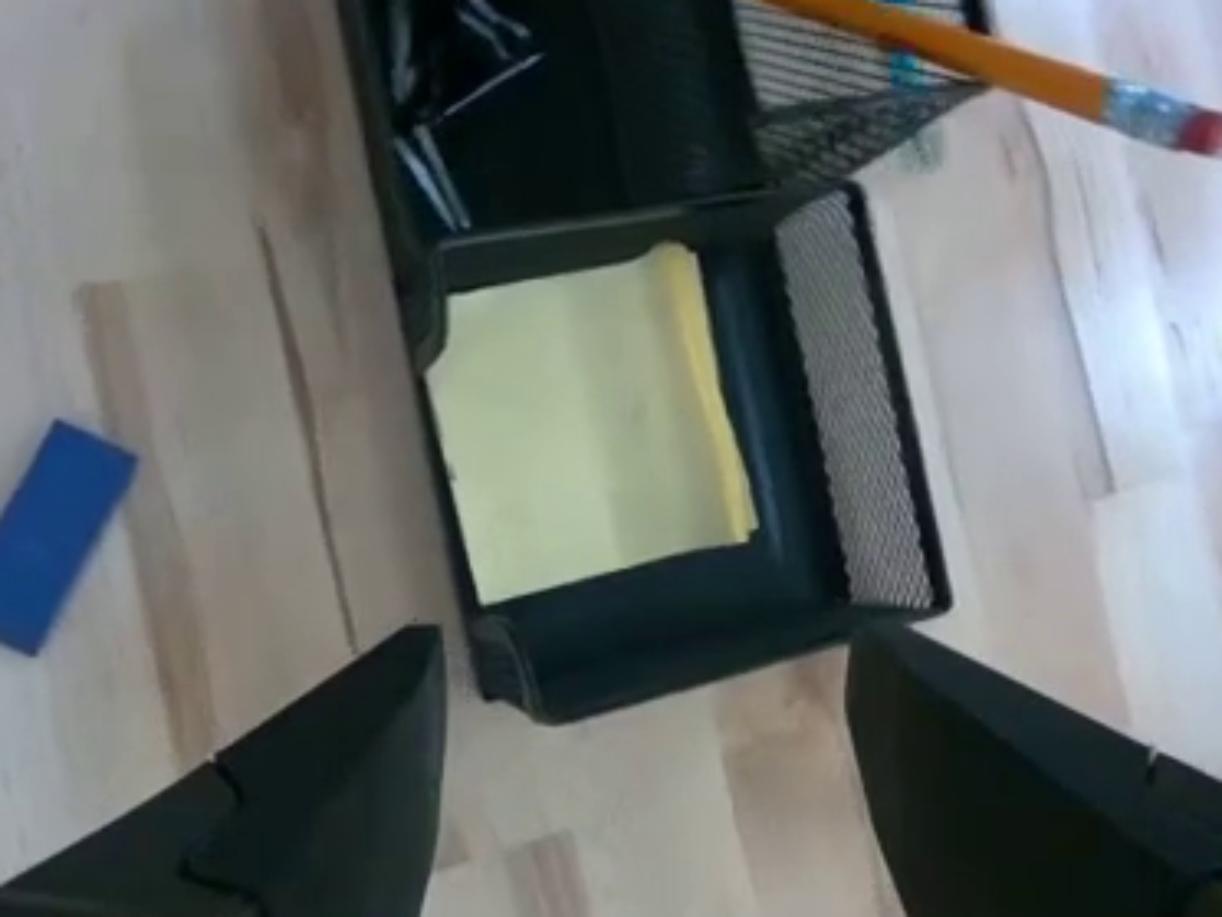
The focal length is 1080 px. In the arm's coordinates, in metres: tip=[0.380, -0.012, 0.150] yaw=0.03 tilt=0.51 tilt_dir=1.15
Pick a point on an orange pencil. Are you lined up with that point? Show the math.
Orange pencil: pixel (970, 60)
Going straight down, the gripper lands at: (461, 636)
Error right in the picture ≈ 0.069 m
Error up in the picture ≈ 0.099 m
Picture right, in the arm's axes = (cos(yaw), sin(yaw)) = (cos(0.03), sin(0.03)) = (1.000, 0.030)
Picture up, in the arm's axes = (-sin(yaw), cos(yaw)) = (-0.030, 1.000)
Move = error right × picture right + error up × picture up = 0.069 × (1.000, 0.030) + 0.099 × (-0.030, 1.000) = (0.066, 0.101) m
Goal = tip + move = (0.380, -0.012) + (0.066, 0.101) = (0.446, 0.089) m
Length of the move = √(0.066² + 0.101²) = 0.121 m
Lined up (within 0.02 m)? 0.121 ≥ 0.02, so no
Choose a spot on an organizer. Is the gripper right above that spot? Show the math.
Organizer: pixel (645, 307)
Going straight down, the gripper lands at: (461, 636)
Error right in the picture ≈ 0.047 m
Error up in the picture ≈ 0.085 m
Picture right, in the arm's axes = (cos(yaw), sin(yaw)) = (cos(0.03), sin(0.03)) = (1.000, 0.030)
Picture up, in the arm's axes = (-sin(yaw), cos(yaw)) = (-0.030, 1.000)
Move = error right × picture right + error up × picture up = 0.047 × (1.000, 0.030) + 0.085 × (-0.030, 1.000) = (0.044, 0.086) m
Goal = tip + move = (0.380, -0.012) + (0.044, 0.086) = (0.424, 0.074) m
Length of the move = √(0.044² + 0.086²) = 0.097 m
Lined up (within 0.02 m)? 0.097 ≥ 0.02, so no
